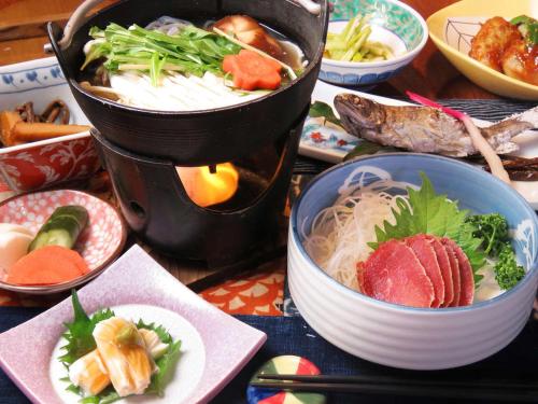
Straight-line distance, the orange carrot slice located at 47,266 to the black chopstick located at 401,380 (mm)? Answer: 217 mm
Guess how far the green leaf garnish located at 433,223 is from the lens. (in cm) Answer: 53.9 cm
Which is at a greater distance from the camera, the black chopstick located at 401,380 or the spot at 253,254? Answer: The spot at 253,254
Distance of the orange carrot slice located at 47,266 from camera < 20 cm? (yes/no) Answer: No
